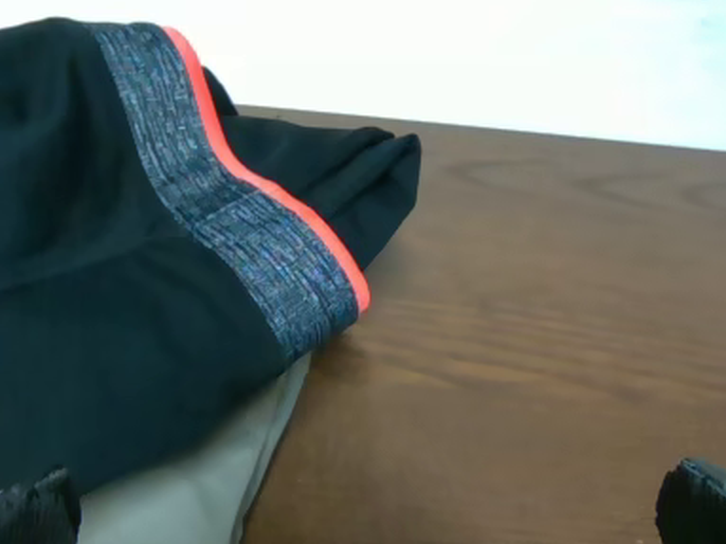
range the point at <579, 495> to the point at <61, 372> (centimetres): 22.3
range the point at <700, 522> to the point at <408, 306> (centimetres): 29.6
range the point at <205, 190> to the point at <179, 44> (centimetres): 7.4
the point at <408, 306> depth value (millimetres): 379
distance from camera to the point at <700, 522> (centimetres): 8.4
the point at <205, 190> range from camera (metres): 0.248
